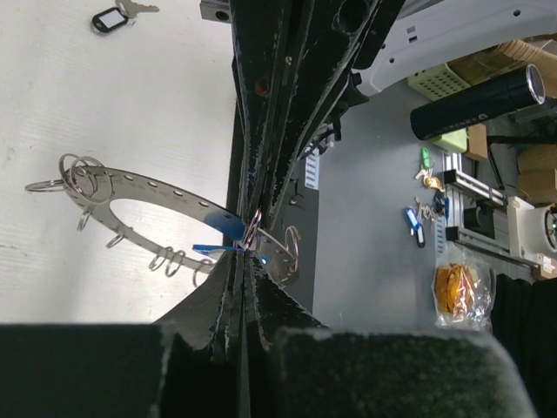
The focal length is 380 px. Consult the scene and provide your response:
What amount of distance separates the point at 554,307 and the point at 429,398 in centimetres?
116.6

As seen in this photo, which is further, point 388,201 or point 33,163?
point 388,201

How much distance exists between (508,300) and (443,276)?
392mm

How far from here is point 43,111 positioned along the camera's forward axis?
13.86 inches

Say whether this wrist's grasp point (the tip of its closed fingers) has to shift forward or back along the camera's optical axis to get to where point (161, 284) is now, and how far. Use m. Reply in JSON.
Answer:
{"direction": "forward", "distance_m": 0.254}

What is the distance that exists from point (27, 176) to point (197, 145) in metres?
0.191

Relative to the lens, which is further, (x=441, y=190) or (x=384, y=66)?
(x=441, y=190)

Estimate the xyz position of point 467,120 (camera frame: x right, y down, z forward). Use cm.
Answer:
(35.1, -16.5, 73.2)

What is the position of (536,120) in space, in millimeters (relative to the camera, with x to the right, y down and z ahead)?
(2358, -810, 3639)

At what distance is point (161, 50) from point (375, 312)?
0.501 m

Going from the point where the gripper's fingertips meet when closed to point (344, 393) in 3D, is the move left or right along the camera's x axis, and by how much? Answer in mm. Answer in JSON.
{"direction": "right", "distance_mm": 19}

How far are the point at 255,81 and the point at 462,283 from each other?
731 mm

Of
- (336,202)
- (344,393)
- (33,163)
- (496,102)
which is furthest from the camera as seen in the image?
(496,102)

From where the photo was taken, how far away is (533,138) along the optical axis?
3.280 metres

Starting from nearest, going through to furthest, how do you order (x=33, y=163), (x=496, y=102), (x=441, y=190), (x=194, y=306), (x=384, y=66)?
(x=194, y=306) → (x=33, y=163) → (x=384, y=66) → (x=496, y=102) → (x=441, y=190)

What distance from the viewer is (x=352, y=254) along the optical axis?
2.012 feet

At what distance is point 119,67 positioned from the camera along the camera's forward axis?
409 mm

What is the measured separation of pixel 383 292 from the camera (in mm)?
648

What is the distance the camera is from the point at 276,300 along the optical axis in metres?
0.093

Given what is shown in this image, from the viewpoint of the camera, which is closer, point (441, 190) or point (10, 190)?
point (10, 190)

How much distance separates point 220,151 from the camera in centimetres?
48.0

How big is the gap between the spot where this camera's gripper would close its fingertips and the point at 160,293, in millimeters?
285

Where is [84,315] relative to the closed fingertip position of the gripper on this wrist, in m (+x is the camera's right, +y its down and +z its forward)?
(-0.173, 0.083, 0.199)

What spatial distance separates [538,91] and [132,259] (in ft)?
2.278

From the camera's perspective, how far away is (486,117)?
2.352 feet

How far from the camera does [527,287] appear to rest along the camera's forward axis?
3.437ft

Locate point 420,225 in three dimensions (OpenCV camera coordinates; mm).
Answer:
(272, 31, 750)
